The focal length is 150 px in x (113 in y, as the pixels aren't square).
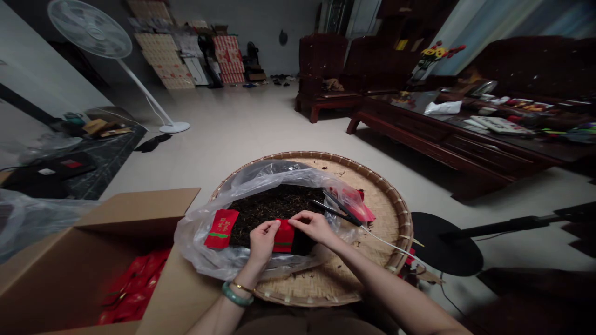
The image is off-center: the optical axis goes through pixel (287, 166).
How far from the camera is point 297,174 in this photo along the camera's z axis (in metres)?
0.480

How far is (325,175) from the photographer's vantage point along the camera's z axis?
458 mm

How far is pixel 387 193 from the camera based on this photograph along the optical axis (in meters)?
0.561

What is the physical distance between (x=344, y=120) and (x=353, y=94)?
0.412 m

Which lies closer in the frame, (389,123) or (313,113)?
(389,123)

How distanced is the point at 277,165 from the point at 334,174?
303 millimetres

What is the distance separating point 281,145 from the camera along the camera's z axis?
1.620 m

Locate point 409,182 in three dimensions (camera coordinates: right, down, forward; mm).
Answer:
(1000, 171, 1194)

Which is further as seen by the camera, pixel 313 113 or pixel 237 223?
pixel 313 113

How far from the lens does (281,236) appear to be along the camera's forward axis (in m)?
0.358

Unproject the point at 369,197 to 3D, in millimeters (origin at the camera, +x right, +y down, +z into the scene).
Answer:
(329, 164, 583)

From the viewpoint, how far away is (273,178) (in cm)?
43.9

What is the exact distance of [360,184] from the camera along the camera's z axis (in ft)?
2.078

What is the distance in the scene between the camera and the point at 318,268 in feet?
1.347

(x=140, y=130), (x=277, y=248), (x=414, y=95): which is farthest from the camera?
(x=414, y=95)

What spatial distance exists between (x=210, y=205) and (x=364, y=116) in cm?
171.9

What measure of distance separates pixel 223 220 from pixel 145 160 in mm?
1457

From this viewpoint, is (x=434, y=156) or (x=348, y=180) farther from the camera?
(x=434, y=156)

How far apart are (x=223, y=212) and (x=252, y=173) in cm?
18.1

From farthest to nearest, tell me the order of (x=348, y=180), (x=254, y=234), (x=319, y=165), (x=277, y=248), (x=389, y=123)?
1. (x=389, y=123)
2. (x=319, y=165)
3. (x=348, y=180)
4. (x=277, y=248)
5. (x=254, y=234)

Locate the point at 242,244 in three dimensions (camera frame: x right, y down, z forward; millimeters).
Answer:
(-119, 272, 387)

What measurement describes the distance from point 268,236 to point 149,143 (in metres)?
1.955

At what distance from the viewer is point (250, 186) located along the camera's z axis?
1.343 feet
